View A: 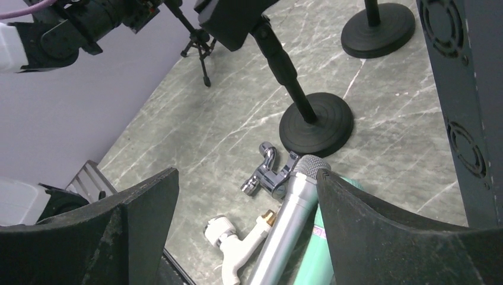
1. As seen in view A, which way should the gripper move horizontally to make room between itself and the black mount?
Left.
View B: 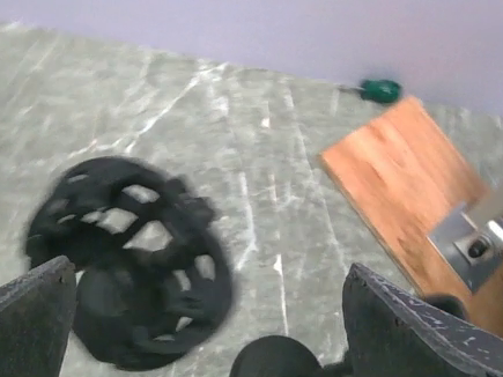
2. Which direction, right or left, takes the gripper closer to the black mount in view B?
Left.
